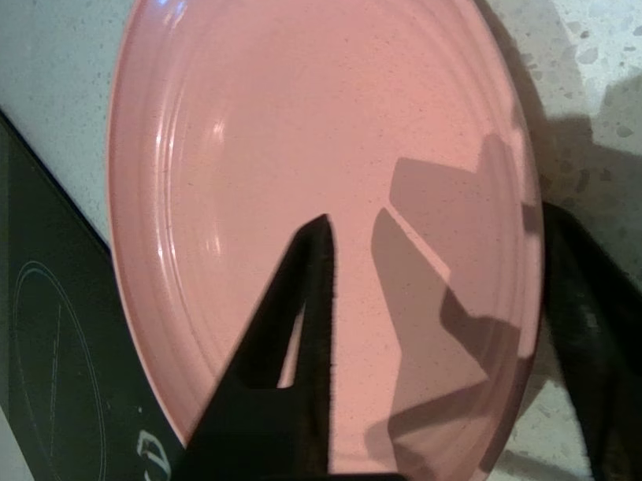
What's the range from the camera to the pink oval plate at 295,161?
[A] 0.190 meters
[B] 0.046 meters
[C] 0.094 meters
A
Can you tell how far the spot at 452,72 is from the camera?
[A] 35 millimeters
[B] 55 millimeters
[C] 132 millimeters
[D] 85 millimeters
C
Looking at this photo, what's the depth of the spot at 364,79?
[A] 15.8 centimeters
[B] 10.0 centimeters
A
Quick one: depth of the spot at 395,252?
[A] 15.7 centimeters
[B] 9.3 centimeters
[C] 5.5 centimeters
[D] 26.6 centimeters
A
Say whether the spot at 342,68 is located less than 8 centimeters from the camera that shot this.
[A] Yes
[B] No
B
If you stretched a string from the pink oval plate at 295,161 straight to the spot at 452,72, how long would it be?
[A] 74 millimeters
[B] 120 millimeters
A
